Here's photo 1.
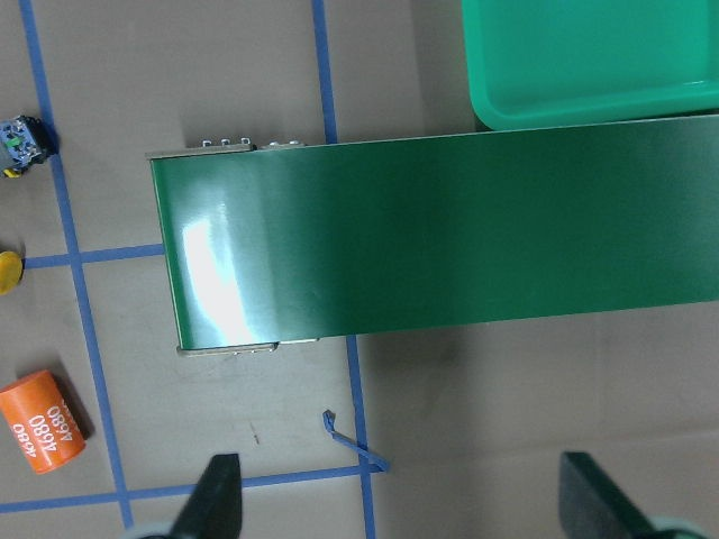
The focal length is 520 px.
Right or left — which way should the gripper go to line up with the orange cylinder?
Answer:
Left
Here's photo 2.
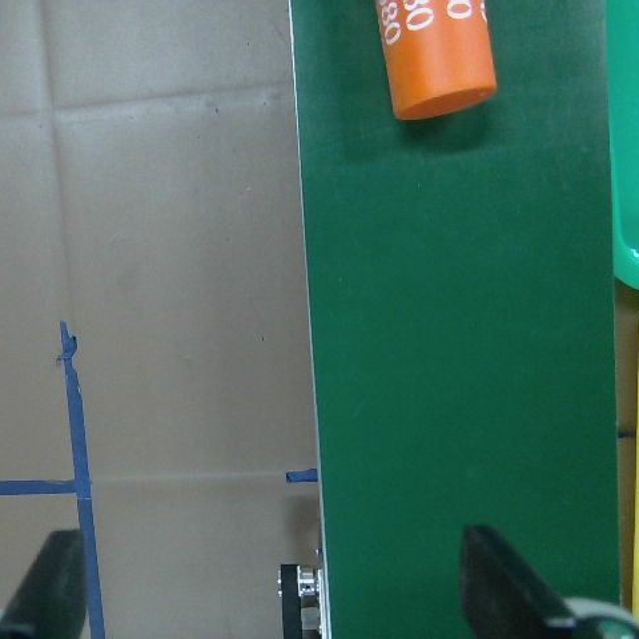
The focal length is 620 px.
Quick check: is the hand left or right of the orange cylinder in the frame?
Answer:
Left
